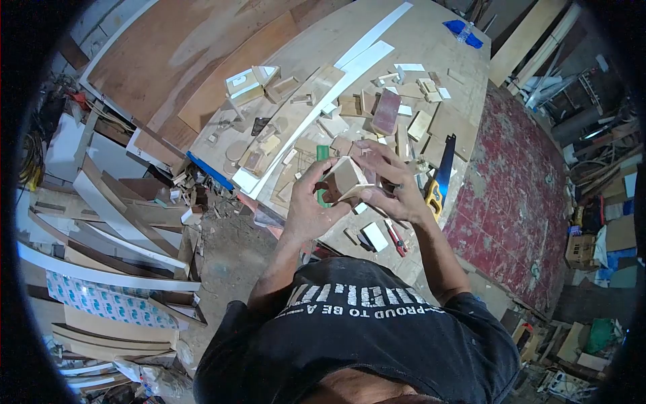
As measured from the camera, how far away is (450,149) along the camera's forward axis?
0.80 m

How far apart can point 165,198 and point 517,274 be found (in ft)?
10.80

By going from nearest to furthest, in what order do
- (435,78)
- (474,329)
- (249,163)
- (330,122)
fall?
(474,329), (249,163), (330,122), (435,78)

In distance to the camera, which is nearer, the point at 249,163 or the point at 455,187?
the point at 249,163

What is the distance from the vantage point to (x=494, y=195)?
1506 millimetres

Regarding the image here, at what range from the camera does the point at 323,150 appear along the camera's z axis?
0.78 metres

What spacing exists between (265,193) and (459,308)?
2.343ft

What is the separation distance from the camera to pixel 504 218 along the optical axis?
1.49 m

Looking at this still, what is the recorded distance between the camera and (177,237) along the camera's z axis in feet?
4.42

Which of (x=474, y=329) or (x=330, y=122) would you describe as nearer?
(x=474, y=329)

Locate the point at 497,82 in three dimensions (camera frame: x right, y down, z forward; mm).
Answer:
(2004, -1556, 1574)

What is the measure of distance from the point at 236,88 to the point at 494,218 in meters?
2.11

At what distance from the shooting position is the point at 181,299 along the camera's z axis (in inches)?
48.27

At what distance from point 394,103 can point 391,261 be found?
0.66 meters

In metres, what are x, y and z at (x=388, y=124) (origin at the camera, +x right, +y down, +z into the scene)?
(0.220, -0.344, 0.778)

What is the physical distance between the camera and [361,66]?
819 millimetres

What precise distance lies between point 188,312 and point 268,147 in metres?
1.55

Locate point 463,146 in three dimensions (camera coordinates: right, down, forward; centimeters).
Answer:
(62.3, -30.0, 82.6)

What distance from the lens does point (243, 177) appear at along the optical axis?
725 mm

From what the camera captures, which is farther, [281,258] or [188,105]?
[188,105]

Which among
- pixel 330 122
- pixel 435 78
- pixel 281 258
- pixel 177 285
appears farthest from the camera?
pixel 177 285

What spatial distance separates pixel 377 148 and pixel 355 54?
875 mm

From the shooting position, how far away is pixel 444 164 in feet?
2.62
